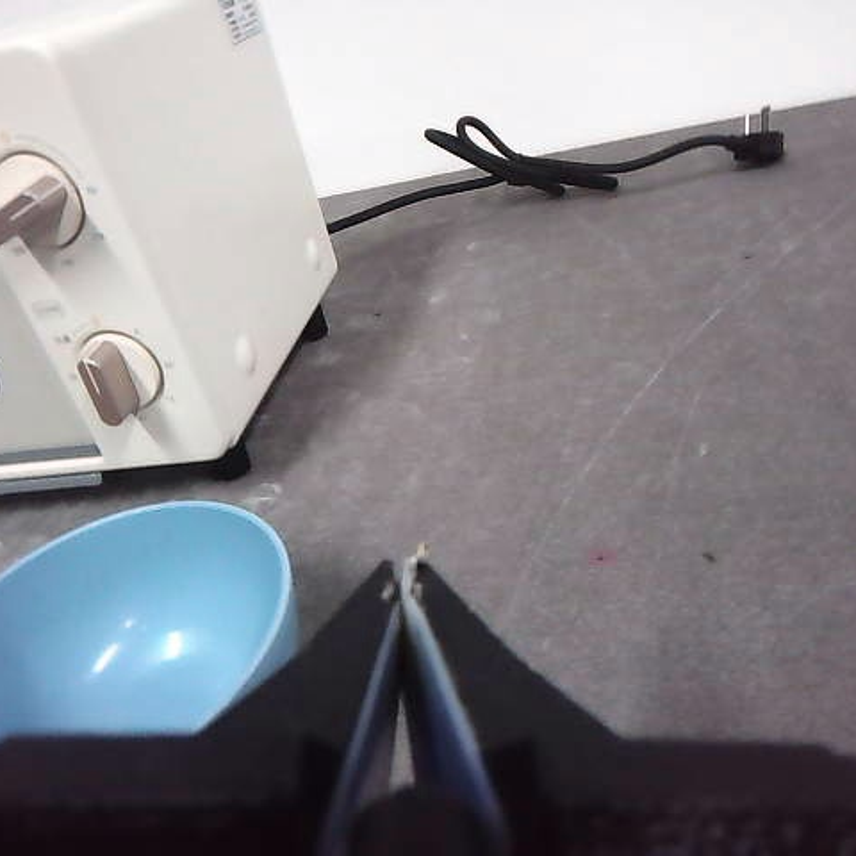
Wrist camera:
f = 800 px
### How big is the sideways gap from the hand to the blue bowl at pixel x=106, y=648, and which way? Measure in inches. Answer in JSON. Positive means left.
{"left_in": 4.3}

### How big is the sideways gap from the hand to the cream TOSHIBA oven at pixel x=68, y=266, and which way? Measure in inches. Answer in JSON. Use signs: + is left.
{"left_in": 5.2}

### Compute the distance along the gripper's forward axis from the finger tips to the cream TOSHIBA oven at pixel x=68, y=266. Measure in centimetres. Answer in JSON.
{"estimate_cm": 20.4}

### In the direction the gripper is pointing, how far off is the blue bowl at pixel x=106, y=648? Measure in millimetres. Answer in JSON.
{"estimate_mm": 131}

